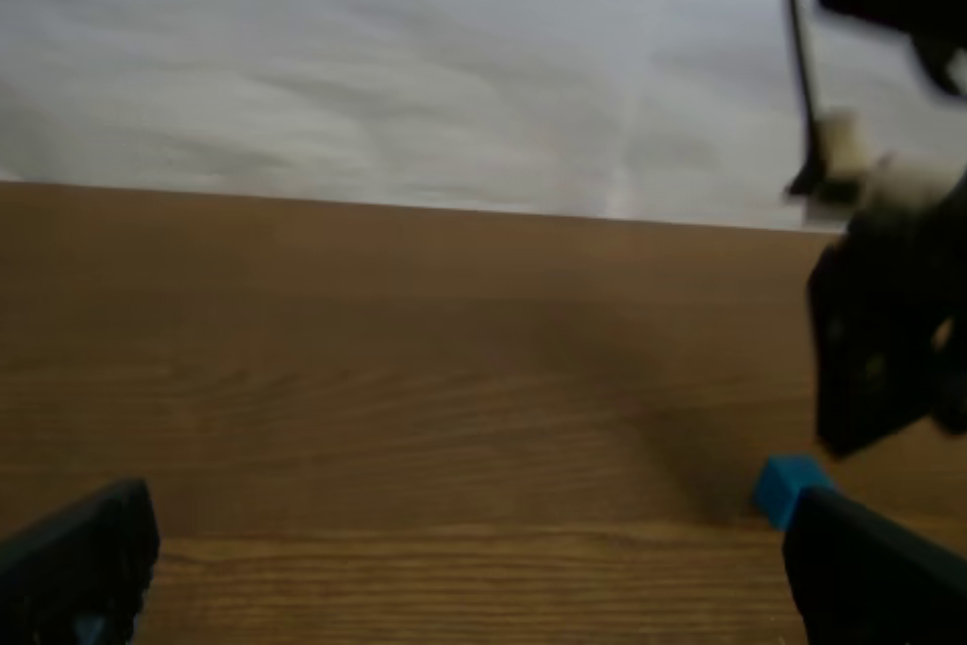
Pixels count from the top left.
Straight-line range from the fingertips to the blue cube at pixel (775,496): 301 millimeters.
